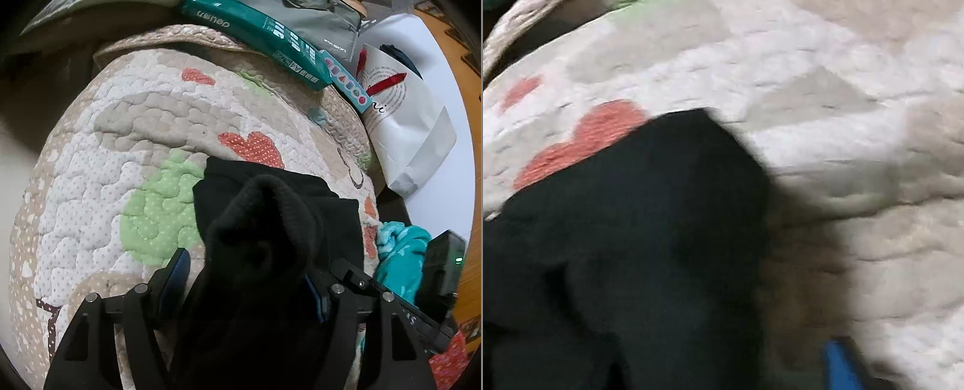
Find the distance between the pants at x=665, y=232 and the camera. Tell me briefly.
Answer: Depth: 12 cm.
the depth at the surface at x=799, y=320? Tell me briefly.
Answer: Estimated at 15 cm.
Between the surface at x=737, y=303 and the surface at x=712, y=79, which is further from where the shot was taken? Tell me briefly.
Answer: The surface at x=712, y=79 is further.
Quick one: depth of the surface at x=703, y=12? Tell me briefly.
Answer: Depth: 26 cm.
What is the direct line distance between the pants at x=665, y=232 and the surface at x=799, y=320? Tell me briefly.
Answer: It's about 6 cm.
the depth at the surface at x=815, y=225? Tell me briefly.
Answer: 16 cm from the camera.
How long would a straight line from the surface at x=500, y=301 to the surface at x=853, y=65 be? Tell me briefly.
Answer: Best guess: 19 cm.
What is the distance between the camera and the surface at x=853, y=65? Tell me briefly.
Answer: It's roughly 19 cm from the lens.
